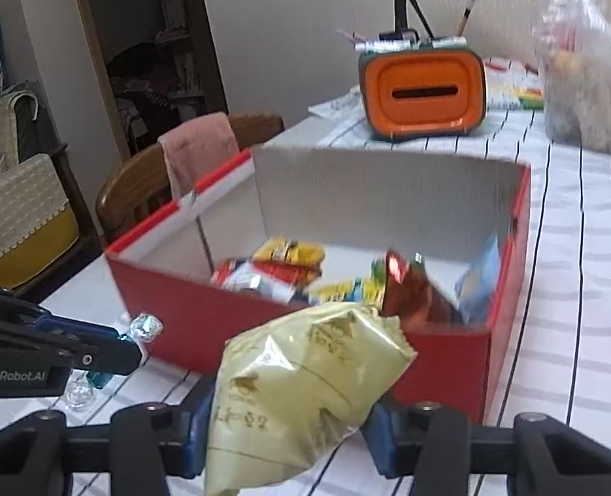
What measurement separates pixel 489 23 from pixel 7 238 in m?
1.835

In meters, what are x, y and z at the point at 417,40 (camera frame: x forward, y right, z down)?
(0.747, 0.187, -0.348)

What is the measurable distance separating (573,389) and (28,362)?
331 millimetres

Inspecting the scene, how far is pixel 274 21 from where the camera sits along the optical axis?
4.022 ft

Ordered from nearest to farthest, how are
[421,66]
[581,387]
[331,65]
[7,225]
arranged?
[581,387]
[421,66]
[331,65]
[7,225]

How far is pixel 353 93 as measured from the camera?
103.5 centimetres

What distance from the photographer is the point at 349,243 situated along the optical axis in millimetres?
498

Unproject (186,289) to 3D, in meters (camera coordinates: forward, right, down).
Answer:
(0.306, -0.076, 0.026)

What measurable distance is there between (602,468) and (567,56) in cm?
68.3

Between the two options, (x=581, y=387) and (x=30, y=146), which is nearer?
(x=581, y=387)

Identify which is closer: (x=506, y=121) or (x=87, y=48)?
(x=506, y=121)

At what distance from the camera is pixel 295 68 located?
127.1cm

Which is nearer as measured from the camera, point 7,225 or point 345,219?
point 345,219

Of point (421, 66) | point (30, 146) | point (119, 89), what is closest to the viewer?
point (421, 66)

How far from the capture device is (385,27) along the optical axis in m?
1.092

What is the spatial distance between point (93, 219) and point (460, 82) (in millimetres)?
1907

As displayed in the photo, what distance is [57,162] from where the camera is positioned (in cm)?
191.4

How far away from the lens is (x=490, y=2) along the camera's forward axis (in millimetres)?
941

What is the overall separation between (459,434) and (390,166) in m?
0.373

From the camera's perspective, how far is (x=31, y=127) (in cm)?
185.8

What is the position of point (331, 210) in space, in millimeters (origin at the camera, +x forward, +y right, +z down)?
(489, 26, -38)

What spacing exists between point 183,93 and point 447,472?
3555 millimetres

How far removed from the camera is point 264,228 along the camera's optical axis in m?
0.540
